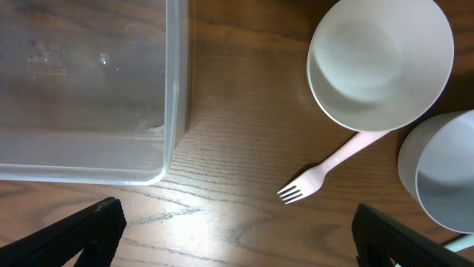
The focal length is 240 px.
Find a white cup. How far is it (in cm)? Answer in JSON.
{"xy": [437, 150], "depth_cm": 25.9}
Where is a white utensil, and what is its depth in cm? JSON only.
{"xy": [306, 184], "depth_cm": 26.0}
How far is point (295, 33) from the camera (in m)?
0.240
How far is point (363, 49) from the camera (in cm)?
24.1
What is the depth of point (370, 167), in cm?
26.5
